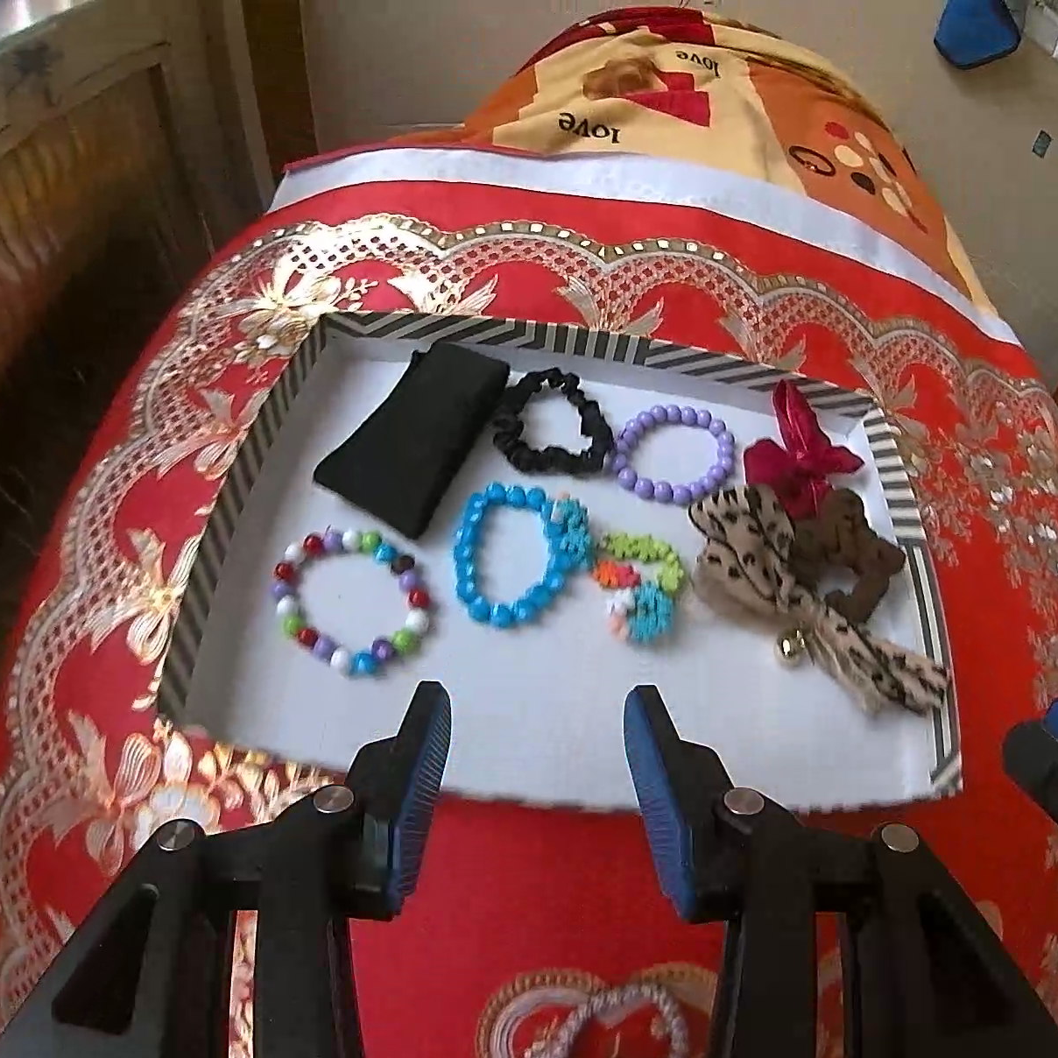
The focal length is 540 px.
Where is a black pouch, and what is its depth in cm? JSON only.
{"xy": [398, 464], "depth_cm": 22.4}
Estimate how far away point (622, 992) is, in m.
0.16
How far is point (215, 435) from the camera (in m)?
0.26
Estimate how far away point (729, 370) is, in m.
0.27
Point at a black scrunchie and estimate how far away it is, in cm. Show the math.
Position in the image: (529, 460)
Opposite edges: (492, 422), (606, 422)
Apparent span = 606 - 492 = 114 px
True span ~ 5.7 cm
Distance from the camera = focal length * true span / apparent span = 540 * 5.7 / 114 = 27.0 cm
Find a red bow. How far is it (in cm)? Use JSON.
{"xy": [792, 472], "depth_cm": 23.9}
